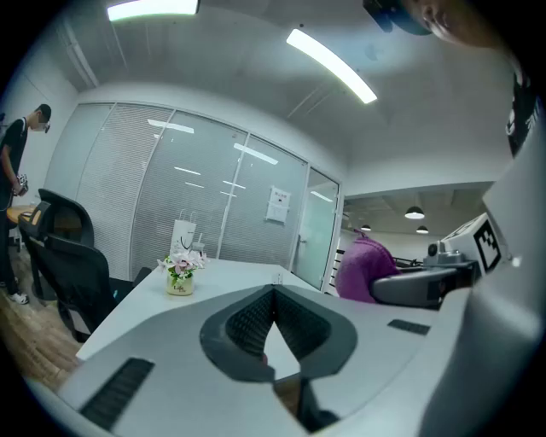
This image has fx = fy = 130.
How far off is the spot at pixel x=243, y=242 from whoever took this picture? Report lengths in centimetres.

153.3 cm

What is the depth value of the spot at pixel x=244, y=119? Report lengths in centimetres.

155.4 cm

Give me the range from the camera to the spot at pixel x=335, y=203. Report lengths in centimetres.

225.1 cm

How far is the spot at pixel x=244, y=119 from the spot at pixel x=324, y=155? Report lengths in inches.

58.7 in

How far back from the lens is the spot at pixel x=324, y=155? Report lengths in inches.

83.3 in

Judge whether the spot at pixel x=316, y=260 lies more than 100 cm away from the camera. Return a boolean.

True

